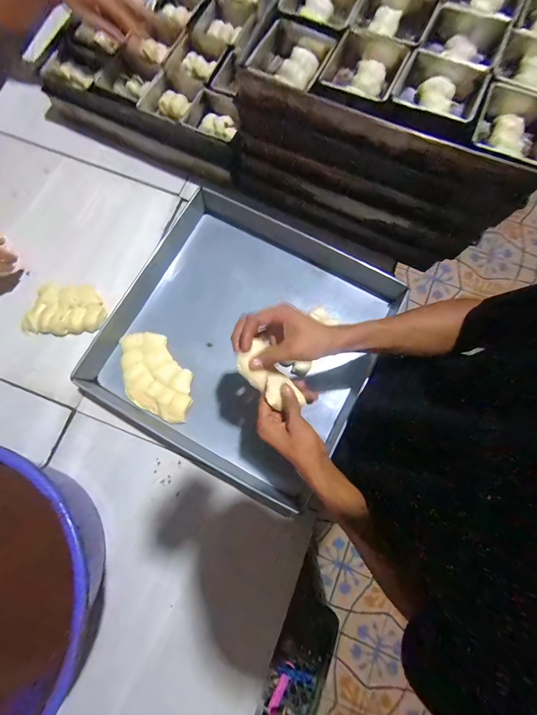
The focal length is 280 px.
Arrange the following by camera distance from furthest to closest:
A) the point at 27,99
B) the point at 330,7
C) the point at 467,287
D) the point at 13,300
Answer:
the point at 467,287 → the point at 27,99 → the point at 13,300 → the point at 330,7

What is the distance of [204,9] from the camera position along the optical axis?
2.054 ft

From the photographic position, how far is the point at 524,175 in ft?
1.216

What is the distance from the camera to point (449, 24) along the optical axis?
45.7 cm

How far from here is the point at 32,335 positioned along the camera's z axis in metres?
0.575

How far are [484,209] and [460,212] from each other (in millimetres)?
33

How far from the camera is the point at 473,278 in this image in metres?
1.592

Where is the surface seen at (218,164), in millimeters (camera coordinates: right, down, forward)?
(-103, -400, 587)

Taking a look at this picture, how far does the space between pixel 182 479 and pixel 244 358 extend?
32.2cm

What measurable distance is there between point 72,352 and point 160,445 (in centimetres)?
26.3

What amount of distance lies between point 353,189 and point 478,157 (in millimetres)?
187

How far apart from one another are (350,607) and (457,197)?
5.271ft

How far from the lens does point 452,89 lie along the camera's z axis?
0.408m

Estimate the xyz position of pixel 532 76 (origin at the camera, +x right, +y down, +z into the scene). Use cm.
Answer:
(40.2, -42.9, 43.3)

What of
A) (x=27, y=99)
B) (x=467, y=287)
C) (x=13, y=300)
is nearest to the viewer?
(x=13, y=300)

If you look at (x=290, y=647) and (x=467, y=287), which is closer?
(x=290, y=647)

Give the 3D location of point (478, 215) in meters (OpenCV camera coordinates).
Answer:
(0.339, -0.229, 0.458)

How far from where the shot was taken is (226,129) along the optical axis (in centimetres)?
55.4

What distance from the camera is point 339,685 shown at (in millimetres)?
1212

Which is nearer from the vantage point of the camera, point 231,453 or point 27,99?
point 231,453

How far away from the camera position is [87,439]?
1.766ft

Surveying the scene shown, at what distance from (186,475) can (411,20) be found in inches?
35.30
